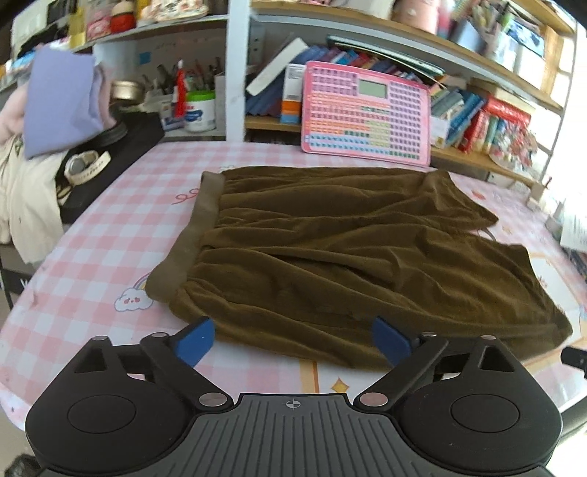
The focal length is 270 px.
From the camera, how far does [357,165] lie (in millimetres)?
529

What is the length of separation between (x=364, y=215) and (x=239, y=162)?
0.860 feet

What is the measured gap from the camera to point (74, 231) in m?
0.298

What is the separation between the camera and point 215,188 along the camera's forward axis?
338 millimetres

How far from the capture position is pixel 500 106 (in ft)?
1.809

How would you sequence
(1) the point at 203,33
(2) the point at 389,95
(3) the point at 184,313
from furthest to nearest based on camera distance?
(1) the point at 203,33 > (2) the point at 389,95 > (3) the point at 184,313

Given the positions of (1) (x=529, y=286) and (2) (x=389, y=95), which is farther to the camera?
(2) (x=389, y=95)

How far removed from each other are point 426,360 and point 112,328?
248 mm

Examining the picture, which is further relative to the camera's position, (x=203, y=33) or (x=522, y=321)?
(x=203, y=33)

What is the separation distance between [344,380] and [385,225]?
18.5cm

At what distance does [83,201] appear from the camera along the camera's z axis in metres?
0.343

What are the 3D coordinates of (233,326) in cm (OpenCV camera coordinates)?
(-4.8, 5.7, 20.7)

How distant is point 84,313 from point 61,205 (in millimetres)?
255

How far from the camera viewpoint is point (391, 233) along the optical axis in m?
0.307

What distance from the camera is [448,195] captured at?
17.51 inches

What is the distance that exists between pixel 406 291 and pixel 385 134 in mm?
428

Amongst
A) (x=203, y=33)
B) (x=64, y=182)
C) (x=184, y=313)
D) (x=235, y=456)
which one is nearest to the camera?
(x=235, y=456)

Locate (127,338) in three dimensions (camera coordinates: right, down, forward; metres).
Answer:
(-0.147, 0.075, 0.202)

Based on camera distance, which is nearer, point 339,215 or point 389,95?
point 339,215

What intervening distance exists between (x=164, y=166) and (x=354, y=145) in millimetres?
389

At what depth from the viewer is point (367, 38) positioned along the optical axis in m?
0.514

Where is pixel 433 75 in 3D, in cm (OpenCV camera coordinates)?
(33.5, -42.7, 49.7)

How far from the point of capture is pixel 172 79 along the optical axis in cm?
62.0
